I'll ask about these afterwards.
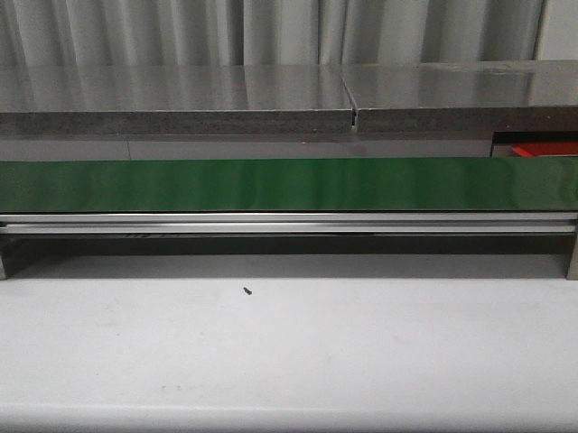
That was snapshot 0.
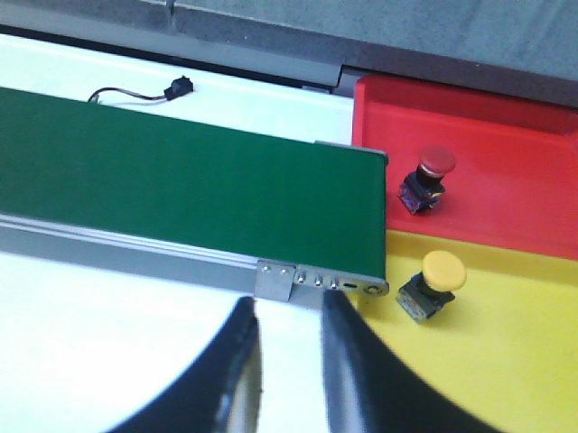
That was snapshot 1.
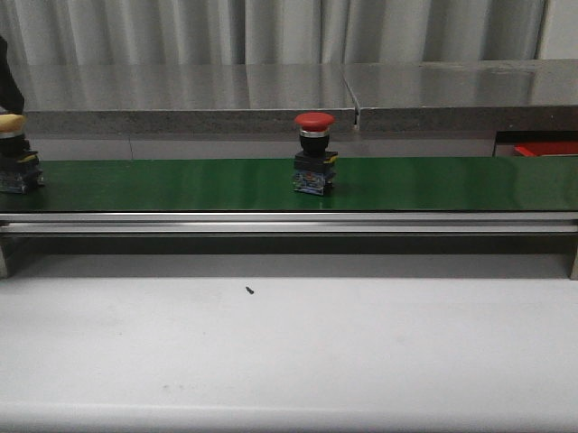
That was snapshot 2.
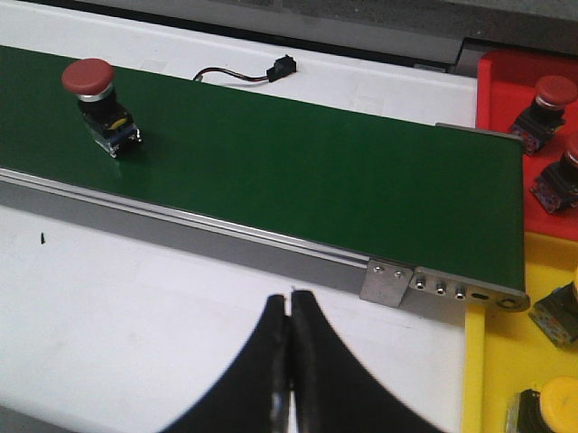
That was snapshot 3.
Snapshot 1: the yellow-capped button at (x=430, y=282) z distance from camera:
15 inches
